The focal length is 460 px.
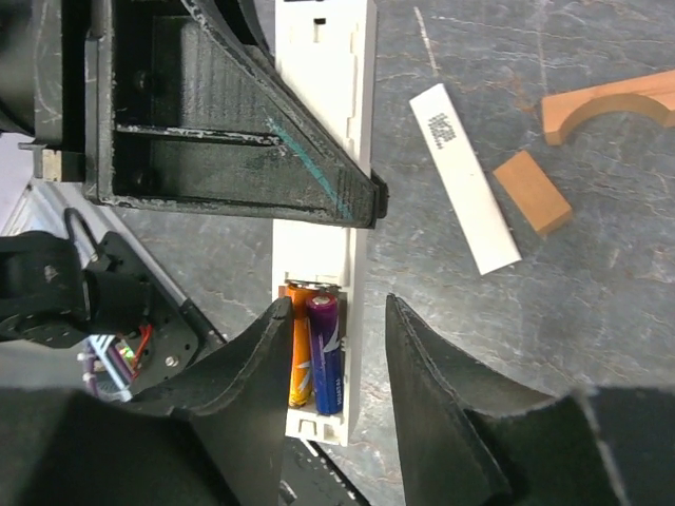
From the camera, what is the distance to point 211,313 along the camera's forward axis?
0.435 metres

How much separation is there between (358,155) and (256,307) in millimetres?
288

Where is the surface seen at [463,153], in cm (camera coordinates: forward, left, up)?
(33.5, -9.3, 7.3)

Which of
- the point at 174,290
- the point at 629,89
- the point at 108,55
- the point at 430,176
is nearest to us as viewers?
the point at 108,55

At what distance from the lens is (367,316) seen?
35.6 cm

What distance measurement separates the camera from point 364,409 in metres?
0.344

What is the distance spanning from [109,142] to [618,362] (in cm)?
29.0

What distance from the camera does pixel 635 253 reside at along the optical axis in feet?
0.902

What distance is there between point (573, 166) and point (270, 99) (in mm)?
240

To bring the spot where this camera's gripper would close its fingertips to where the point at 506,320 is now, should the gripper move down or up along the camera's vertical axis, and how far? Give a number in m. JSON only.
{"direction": "down", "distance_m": 0.028}

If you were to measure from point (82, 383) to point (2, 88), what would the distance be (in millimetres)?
441

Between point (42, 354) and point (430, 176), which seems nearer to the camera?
point (430, 176)

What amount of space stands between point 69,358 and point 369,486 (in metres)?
0.393

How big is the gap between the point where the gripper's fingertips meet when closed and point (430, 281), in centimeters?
19.8

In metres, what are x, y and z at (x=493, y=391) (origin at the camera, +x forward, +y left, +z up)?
(0.072, -0.025, -0.022)

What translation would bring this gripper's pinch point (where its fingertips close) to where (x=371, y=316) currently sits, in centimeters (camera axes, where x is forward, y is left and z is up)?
(20.4, -2.6, -3.2)

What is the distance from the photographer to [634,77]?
291 mm

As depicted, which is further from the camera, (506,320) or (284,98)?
(506,320)

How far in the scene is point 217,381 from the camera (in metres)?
0.080

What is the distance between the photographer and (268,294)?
0.406 m

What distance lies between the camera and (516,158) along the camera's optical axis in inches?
11.61

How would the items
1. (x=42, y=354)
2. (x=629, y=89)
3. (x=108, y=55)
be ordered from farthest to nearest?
(x=42, y=354), (x=629, y=89), (x=108, y=55)

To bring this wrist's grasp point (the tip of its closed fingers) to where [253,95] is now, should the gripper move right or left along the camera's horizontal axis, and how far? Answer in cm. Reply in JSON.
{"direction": "left", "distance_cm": 2.6}

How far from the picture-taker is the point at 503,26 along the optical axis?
0.339 meters

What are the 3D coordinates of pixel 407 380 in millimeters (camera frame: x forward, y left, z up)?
(94, -15, -26)

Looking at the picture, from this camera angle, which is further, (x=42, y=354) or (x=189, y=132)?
(x=42, y=354)

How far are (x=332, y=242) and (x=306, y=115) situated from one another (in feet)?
0.134
